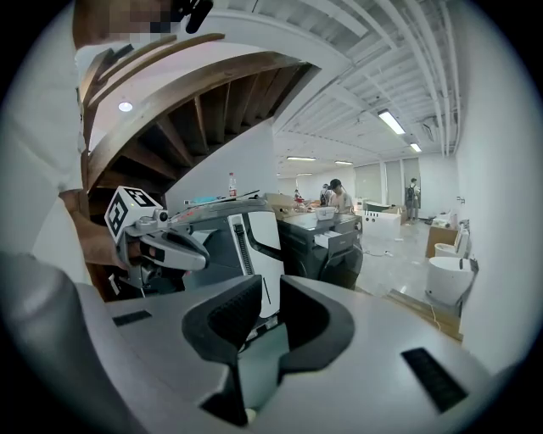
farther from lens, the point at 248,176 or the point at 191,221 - the point at 248,176
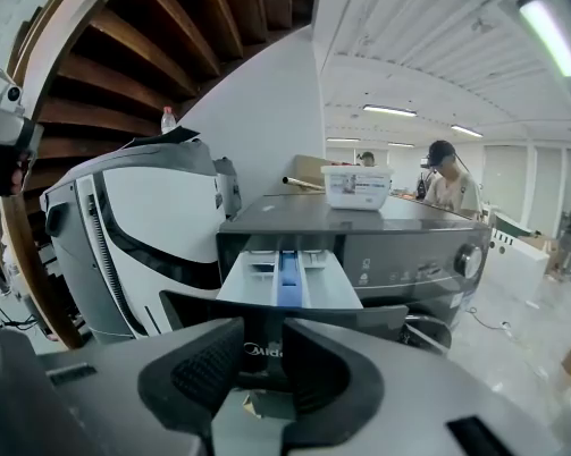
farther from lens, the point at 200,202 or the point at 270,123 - the point at 270,123
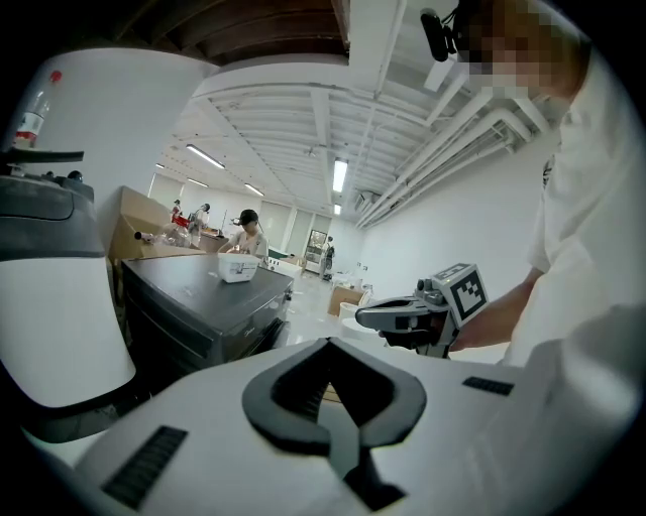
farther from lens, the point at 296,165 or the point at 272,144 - the point at 296,165
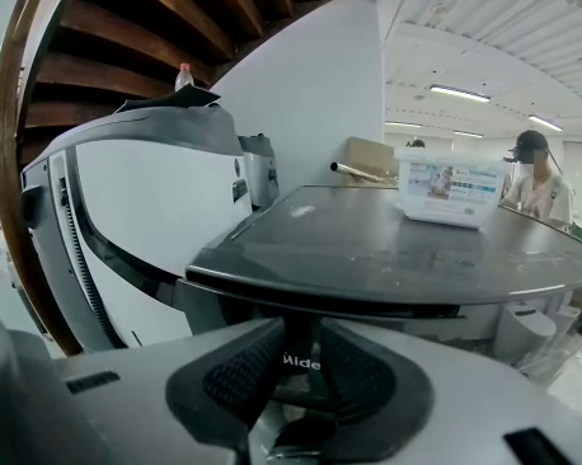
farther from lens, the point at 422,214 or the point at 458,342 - the point at 422,214
